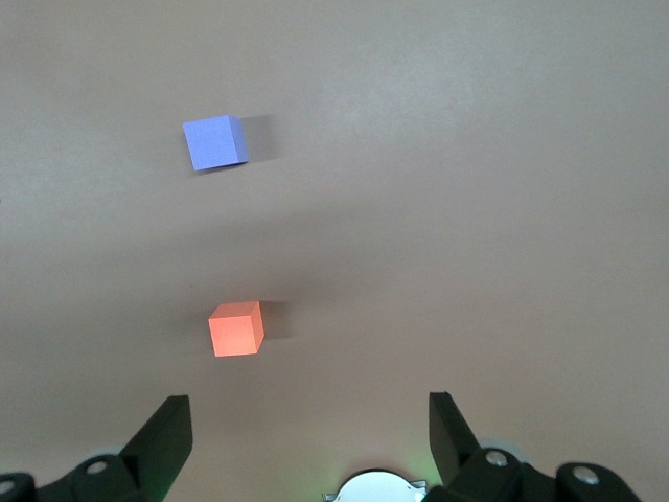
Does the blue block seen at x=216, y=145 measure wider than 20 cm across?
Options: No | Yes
No
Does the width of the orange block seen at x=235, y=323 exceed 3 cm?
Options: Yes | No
Yes
